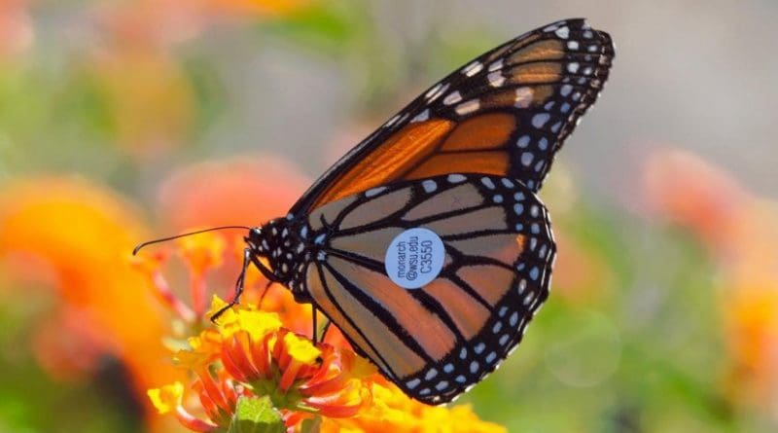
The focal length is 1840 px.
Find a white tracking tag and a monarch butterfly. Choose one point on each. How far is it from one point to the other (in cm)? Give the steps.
White tracking tag: pixel (414, 258), depth ~ 27.3 cm
Monarch butterfly: pixel (443, 214), depth ~ 27.3 cm
Difference across the image ~ 0.8 cm
Depth difference = 27.3 - 27.3 = 0.0 cm
Total distance = sqrt(difference across the image**2 + depth difference**2) = sqrt(0.8**2 + 0.0**2) = 0.8 cm
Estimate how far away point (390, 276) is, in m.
0.27
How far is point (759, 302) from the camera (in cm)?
34.7
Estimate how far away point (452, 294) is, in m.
0.27
